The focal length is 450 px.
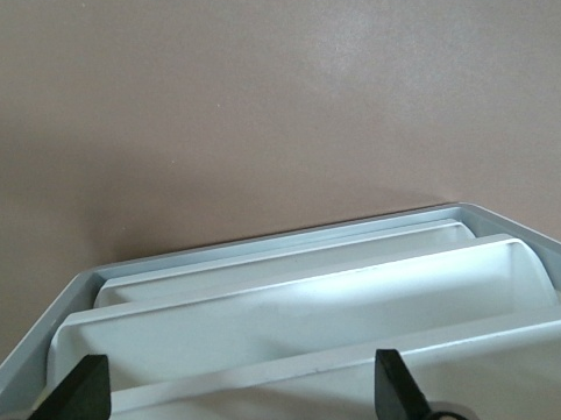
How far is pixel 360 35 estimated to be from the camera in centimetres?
30.4

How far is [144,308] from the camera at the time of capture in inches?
9.32

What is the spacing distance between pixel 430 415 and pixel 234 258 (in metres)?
0.213

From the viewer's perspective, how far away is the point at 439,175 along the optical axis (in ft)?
1.101

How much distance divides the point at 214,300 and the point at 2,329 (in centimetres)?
19.9

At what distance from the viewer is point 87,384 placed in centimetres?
13.4

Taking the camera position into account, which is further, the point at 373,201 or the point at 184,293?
the point at 373,201

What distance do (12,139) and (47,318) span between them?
0.435ft

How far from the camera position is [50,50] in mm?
287

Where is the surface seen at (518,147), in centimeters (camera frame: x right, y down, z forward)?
(17.8, -4.7, 33.6)

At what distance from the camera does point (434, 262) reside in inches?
9.80

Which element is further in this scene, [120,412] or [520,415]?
[520,415]

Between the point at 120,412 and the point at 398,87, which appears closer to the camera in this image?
the point at 120,412

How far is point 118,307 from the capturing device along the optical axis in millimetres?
239

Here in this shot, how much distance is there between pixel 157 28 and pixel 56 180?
0.413 feet

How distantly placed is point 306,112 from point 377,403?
0.694 feet

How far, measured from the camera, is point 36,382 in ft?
0.683

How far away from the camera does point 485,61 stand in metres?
0.317

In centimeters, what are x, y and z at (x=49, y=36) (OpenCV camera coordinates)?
(-15.0, -11.3, 28.5)

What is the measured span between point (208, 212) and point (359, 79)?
0.142 metres

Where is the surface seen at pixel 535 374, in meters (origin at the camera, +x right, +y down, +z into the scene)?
(0.106, 0.068, 0.190)

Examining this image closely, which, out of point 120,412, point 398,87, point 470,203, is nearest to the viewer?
point 120,412

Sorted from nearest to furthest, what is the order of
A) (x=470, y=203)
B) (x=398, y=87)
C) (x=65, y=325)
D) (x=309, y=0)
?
(x=65, y=325)
(x=309, y=0)
(x=398, y=87)
(x=470, y=203)
